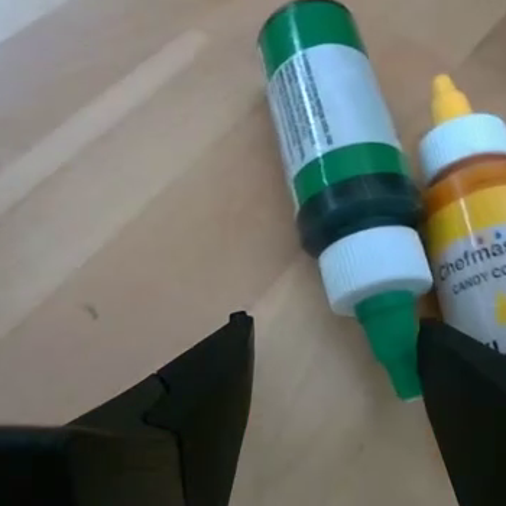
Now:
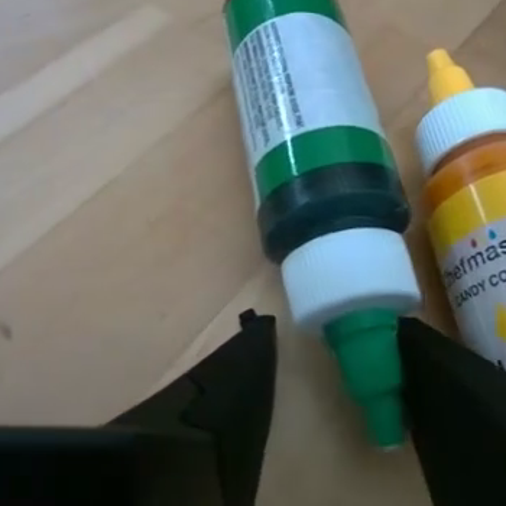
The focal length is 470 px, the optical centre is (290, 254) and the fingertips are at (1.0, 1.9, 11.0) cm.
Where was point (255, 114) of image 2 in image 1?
[291, 134]
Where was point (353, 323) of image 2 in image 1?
[378, 302]
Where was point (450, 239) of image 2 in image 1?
[449, 239]
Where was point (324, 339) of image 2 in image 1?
[355, 315]
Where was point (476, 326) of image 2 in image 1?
[475, 310]
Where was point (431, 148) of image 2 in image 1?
[435, 161]
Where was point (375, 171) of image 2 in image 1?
[393, 179]
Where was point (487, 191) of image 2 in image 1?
[473, 205]
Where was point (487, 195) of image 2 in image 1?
[473, 209]
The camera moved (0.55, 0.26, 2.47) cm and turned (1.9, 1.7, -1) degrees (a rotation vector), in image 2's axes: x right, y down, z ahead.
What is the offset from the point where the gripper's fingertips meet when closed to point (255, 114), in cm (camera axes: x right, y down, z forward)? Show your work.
Match in image 1: (291, 134)
Lens distortion: small
With the camera's turn undone = (291, 134) rotated by (-1.9, -1.7, 1) degrees = (279, 150)
Disparity in y = 150 - 114 = 36 px
Pixels from centre = 150 - 254 = -104 px
Depth = (focal length * move down - pixels from centre * move ahead) / disparity = (470 * 0.26 - (-104) * 2.47) / 36 = (122.2 - (-256.88)) / 36 = 379.08 / 36 = 10.5 cm
Right of the camera = (x - centre x) * depth / focal length = (255 - 290) * 10.5 / 470 = -0.8 cm
Down from the camera = (y - centre y) * depth / focal length = (114 - 254) * 10.5 / 470 = -3.1 cm
From the fingertips = (right, down, depth) - fingertips = (-0.8, -3.1, 10.5) - (1.0, 1.9, 11.0) = (-1.8, -5.0, -0.5) cm
Between the fingers? no
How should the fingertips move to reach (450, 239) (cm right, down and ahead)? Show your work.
Match in image 1: (449, 239)
Lens distortion: small, but the parallax is too slight for a reliable depth
Depth by eye: about 9.8 cm
Right of the camera = (x - centre x) * depth / focal length = (450 - 290) * 9.8 / 470 = 3.3 cm
Down from the camera = (y - centre y) * depth / focal length = (239 - 254) * 9.8 / 470 = -0.3 cm
From the fingertips = (right, down, depth) - fingertips = (3.3, -0.3, 9.8) - (1.0, 1.9, 11.0) = (2.3, -2.2, -1.2) cm
Between the fingers? no
